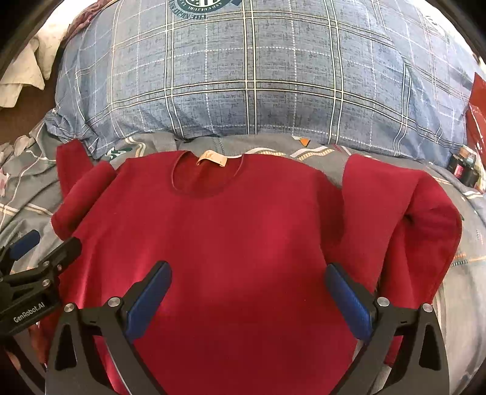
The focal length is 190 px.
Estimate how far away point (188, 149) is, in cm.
29.2
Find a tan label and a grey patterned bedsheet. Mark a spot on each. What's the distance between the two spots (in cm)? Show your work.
Tan label: pixel (210, 155), depth: about 24.4 cm
Grey patterned bedsheet: pixel (360, 74), depth: about 22.2 cm
Gap in the image plane: about 30.3 cm
Depth gap = 24.4 - 22.2 = 2.2 cm
Distance = sqrt(gap in the image plane^2 + depth gap^2) = sqrt(30.3^2 + 2.2^2) = 30.4 cm
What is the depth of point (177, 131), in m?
0.33
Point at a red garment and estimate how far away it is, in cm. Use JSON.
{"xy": [250, 272], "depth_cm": 13.0}
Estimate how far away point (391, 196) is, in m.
0.12
